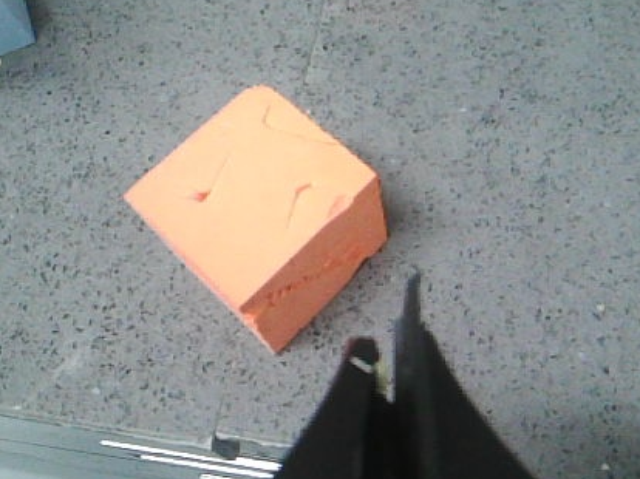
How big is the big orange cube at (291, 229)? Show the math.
True span ≈ 8.0 cm
Edge pixels: (195, 133), (346, 284)
Apparent span = √((346 − 195)² + (284 − 133)²) = 214 px
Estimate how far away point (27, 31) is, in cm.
35.7
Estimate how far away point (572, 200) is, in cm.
30.8
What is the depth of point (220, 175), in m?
0.256
